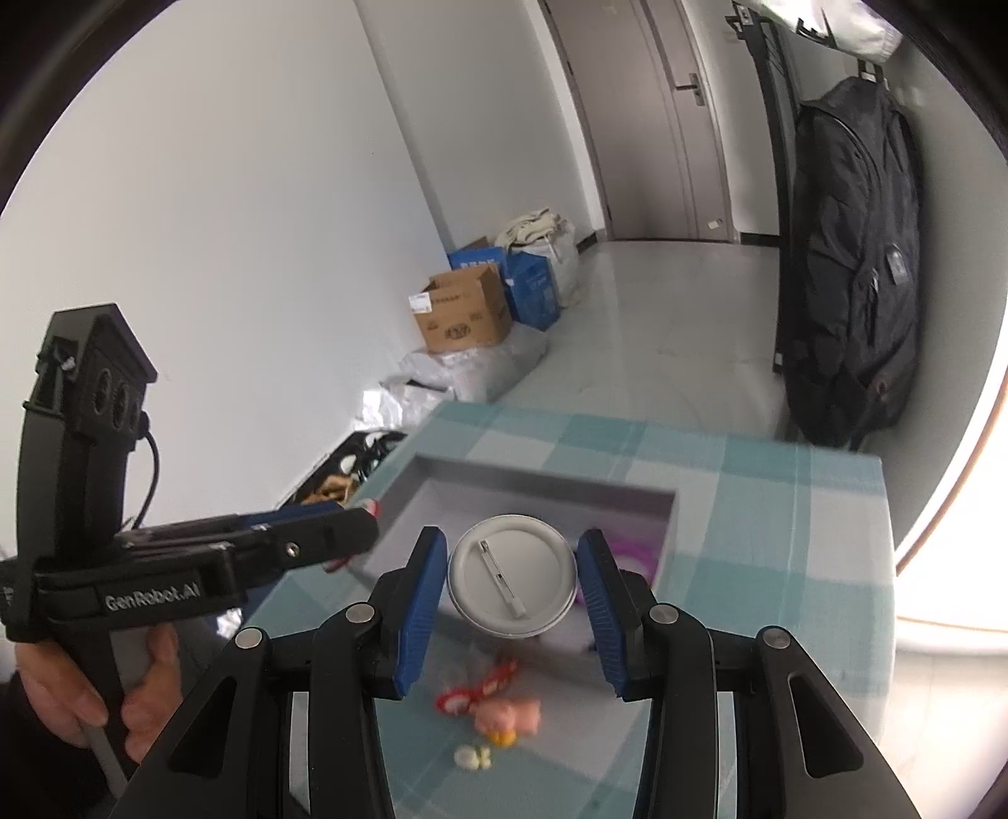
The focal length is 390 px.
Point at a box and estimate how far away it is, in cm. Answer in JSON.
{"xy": [460, 311], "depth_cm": 114.4}
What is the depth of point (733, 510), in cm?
23.3
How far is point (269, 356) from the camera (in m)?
0.880
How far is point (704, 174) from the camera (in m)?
1.676
